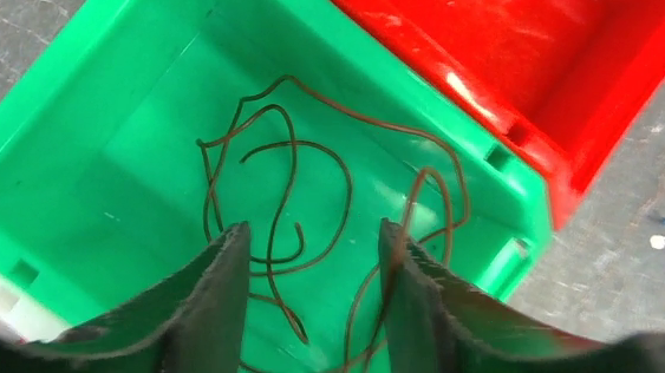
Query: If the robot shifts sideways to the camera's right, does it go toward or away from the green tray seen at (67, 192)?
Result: away from
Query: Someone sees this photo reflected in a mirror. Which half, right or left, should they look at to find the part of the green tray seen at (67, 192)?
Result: right
